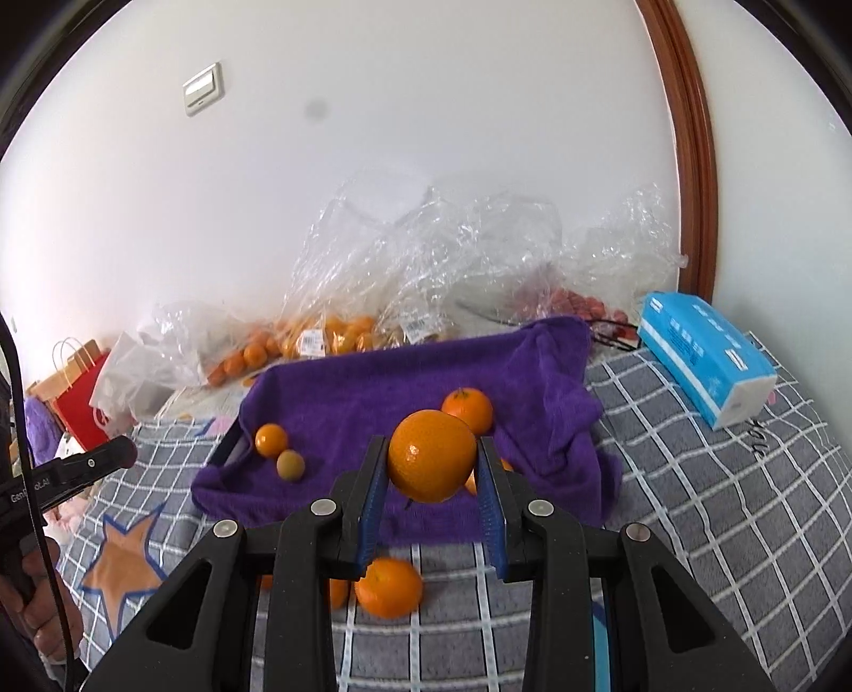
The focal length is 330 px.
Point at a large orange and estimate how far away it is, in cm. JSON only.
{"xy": [468, 404], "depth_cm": 26.0}
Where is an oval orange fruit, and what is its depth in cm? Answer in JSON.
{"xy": [270, 438], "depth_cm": 27.9}
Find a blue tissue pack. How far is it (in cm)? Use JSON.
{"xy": [672, 339], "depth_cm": 25.8}
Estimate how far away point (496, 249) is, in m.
0.326
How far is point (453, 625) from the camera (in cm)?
14.7
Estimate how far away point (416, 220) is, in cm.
42.1
